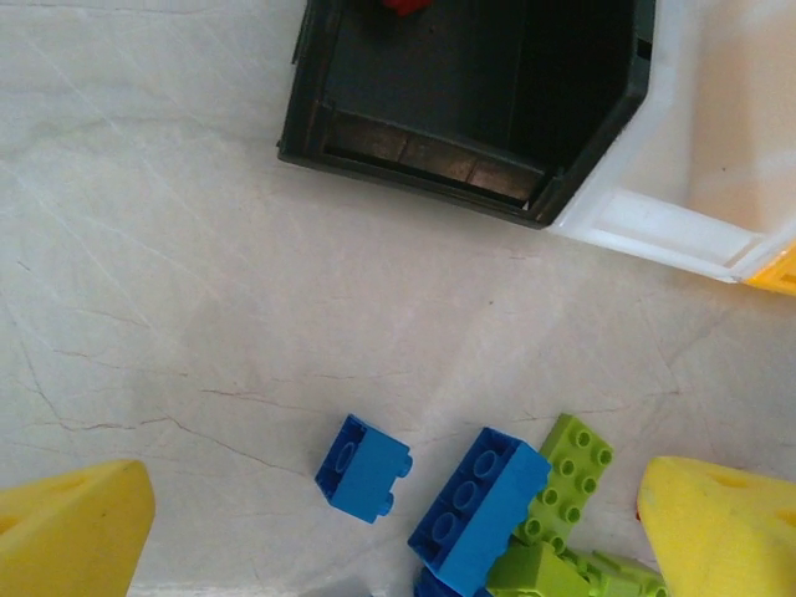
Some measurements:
1. Could the fingertips reach the blue brick at pixel 480,508 only by traveling more than 20cm in a straight line? Return a boolean.
False
2. Toward the green brick at pixel 575,479, does the black bin at pixel 411,156 need to move up or down in the image?
Down.
3. Hey, can you tell me whether the gripper is to the left of the green brick at pixel 575,479? Return a boolean.
True
4. Moving the black bin at pixel 411,156 horizontally to reach the green brick at pixel 575,479: right or left?
Right.
